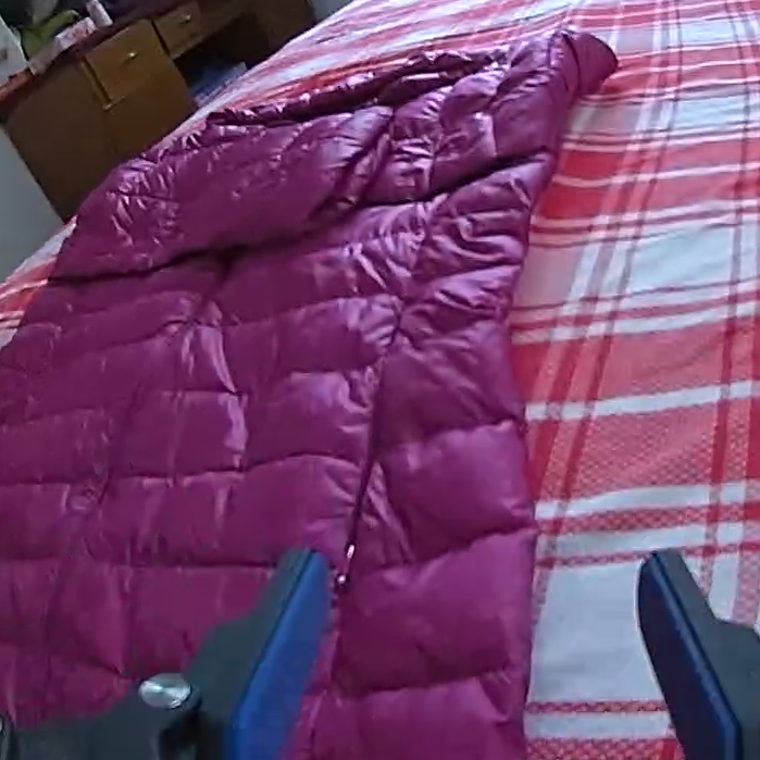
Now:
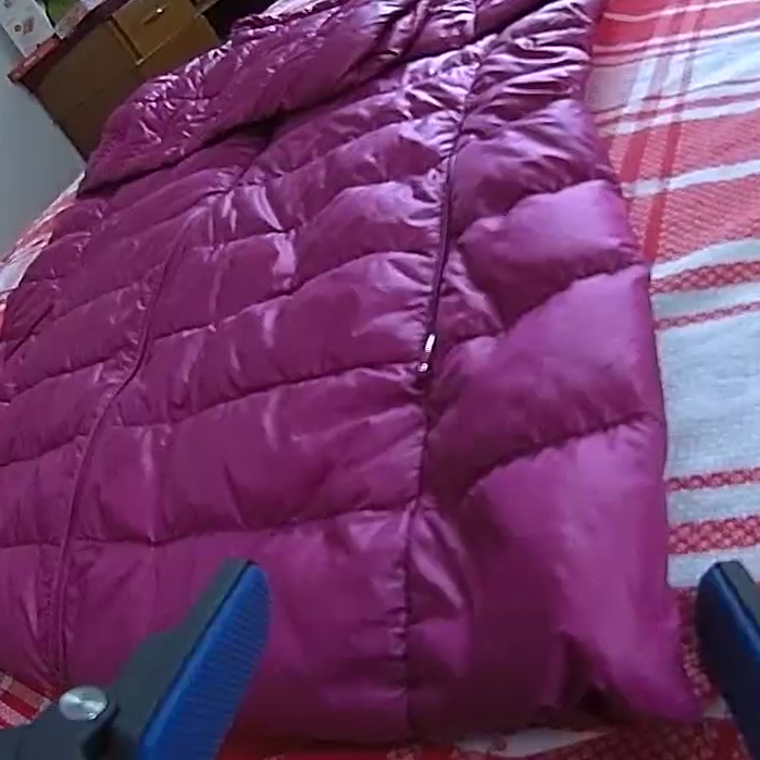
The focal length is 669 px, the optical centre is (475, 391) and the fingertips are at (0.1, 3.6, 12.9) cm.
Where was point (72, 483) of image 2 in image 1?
[46, 603]
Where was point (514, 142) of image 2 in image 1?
[438, 366]
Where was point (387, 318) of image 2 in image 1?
[317, 524]
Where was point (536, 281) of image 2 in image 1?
[440, 531]
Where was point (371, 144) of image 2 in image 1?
[319, 320]
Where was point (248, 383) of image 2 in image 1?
[201, 555]
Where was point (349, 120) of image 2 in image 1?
[304, 278]
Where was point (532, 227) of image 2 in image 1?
[442, 471]
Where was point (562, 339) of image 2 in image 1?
[462, 590]
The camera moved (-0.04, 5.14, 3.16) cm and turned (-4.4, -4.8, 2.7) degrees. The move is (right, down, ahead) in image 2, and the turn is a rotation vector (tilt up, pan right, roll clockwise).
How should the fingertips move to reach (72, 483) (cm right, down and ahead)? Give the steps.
In image 1: (46, 603)
Lens distortion: too large to triangulate
Estimated depth ≈ 23.6 cm
Right of the camera ≈ -16.5 cm
Down from the camera ≈ 3.7 cm
Offset = (right, down, depth) - fingertips = (-16.5, 3.7, 23.6) - (0.1, 3.6, 12.9) = (-16.6, 0.1, 10.7) cm
Would closing now pinch that exact spot? no
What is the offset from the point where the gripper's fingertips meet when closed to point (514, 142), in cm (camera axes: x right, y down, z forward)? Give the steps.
In image 1: (438, 366)
Lens distortion: small
With the camera's turn undone = (438, 366) rotated by (4.4, 4.8, -2.7) degrees = (492, 315)
Parallax in y = 315 - 142 = 173 px
Pixels from centre = 315 - 391 = -76 px
Depth = (focal length × move down - pixels from centre × move ahead) / parallax = (669 × 5.14 - (-76) × 3.16) / 173 = (3438.66 - (-240.16)) / 173 = 3678.82 / 173 = 21.3 cm
Right of the camera ≈ 1.3 cm
Down from the camera ≈ -8.3 cm
Offset = (right, down, depth) - fingertips = (1.3, -8.3, 21.3) - (0.1, 3.6, 12.9) = (1.2, -11.9, 8.4) cm
Would closing now pinch that exact spot? no
